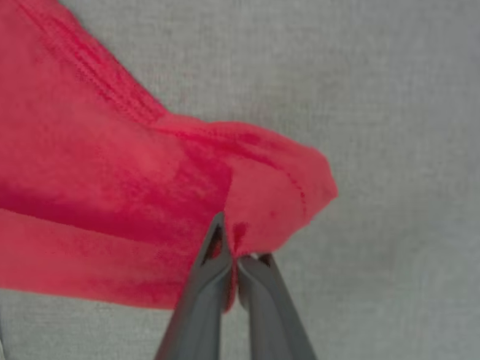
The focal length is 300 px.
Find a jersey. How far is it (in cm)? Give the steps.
Position in the image: (23, 138)
Edge pixels: (59, 295), (95, 39)
Size in the image = sqrt((95 - 59)^2 + (295 - 39)^2) = 259 px
True size: about 13.6 cm
Depth = focal length * true size / size in the image = 300 * 13.6 / 259 = 15.8 cm
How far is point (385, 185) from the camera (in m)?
0.163
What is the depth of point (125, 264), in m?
0.163
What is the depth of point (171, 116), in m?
0.151
